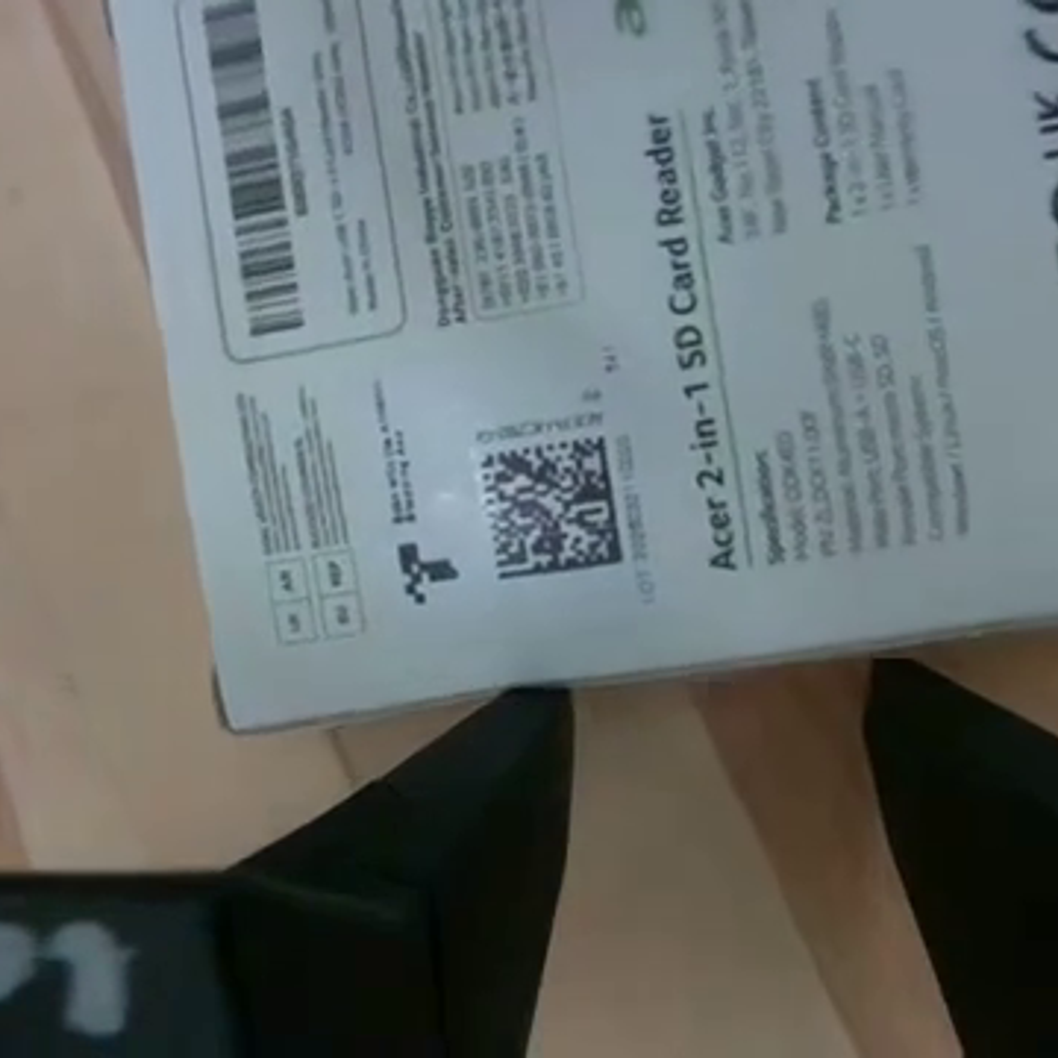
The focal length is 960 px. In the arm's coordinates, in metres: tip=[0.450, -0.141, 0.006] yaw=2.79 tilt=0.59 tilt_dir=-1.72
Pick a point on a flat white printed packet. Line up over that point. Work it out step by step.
Flat white printed packet: at (724, 324)
Where the gripper would land: (732, 703)
Offset right in the image ≈ 0.002 m
Offset up in the image ≈ 0.034 m
Image right, in the arm's axes = (cos(yaw), sin(yaw)) = (cos(2.79), sin(2.79)) = (-0.939, 0.344)
Image up, in the arm's axes = (-sin(yaw), cos(yaw)) = (-0.344, -0.939)
Move = offset right × image right + offset up × image up = 0.002 × (-0.939, 0.344) + 0.034 × (-0.344, -0.939) = (-0.014, -0.031) m
New position = tip + move = (0.450, -0.141) + (-0.014, -0.031) = (0.436, -0.172) m
Length of the move = √((-0.014)² + (-0.031)²) = 0.034 m
Already lined up (within 0.02 m)? 0.034 ≥ 0.02, so no
